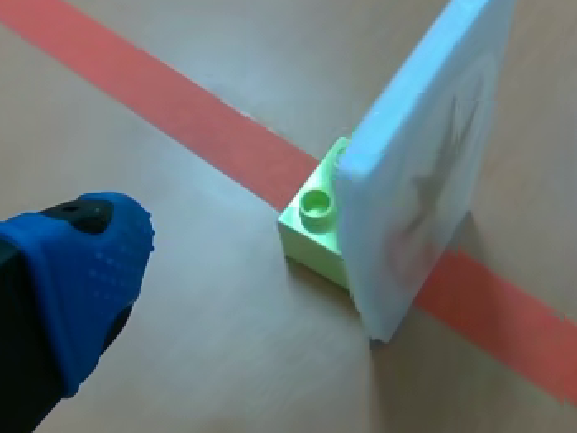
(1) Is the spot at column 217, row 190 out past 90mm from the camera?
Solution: Yep.
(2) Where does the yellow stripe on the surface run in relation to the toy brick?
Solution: The stripe is red rather than yellow, and it runs beneath the toy brick.
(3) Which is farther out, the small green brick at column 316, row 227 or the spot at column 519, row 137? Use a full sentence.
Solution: For the small green brick at column 316, row 227 versus the spot at column 519, row 137, the deeper object is the spot at column 519, row 137.
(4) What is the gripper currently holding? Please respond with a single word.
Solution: Nothing
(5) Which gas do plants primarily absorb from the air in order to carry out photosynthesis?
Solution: Plants primarily absorb carbon dioxide for photosynthesis.
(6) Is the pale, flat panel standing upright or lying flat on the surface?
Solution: The pale panel is standing upright on its edge.
